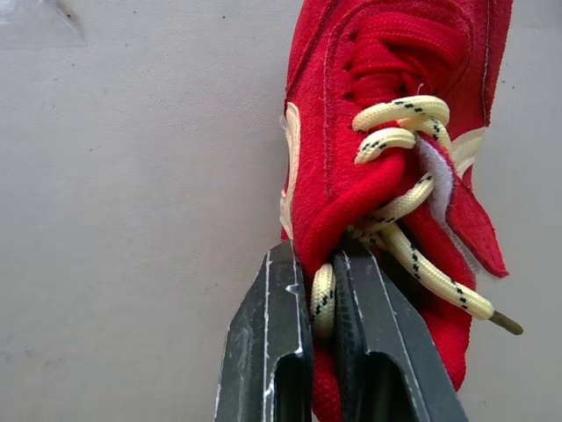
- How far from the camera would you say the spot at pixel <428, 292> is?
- Depth: 89mm.
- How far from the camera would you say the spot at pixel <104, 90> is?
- Depth: 115mm.
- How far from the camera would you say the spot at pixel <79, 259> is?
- Depth: 107mm.
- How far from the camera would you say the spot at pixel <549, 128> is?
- Depth: 171mm.
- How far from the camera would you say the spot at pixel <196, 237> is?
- Depth: 117mm.
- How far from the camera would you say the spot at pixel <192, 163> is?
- Depth: 120mm.
